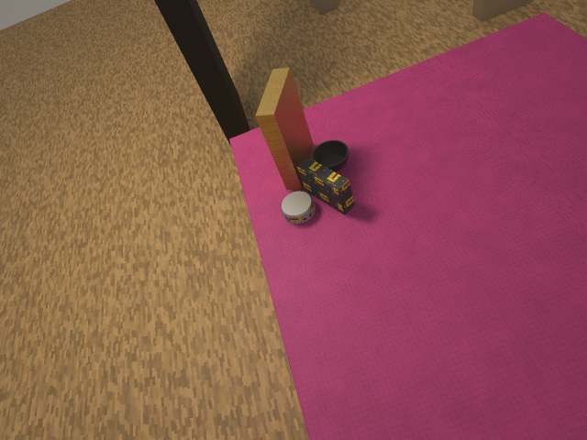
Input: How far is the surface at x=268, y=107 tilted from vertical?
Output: About 90 degrees
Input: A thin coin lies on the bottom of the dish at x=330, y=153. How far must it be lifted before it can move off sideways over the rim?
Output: About 3.6 centimeters
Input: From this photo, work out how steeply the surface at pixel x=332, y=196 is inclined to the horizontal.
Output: About 90 degrees
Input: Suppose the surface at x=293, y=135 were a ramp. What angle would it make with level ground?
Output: About 90 degrees
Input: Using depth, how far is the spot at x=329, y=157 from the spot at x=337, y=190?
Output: About 22.8 centimeters
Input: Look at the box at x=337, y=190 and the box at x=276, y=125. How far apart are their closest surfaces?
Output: About 1.2 centimeters
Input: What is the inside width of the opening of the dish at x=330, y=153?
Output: About 9.1 centimeters
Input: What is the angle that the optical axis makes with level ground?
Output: About 51 degrees
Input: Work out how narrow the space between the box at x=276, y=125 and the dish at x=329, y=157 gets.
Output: About 1.9 centimeters
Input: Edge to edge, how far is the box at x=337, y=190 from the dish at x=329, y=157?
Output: About 2.6 centimeters
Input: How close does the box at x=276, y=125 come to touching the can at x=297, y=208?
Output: About 3.0 centimeters
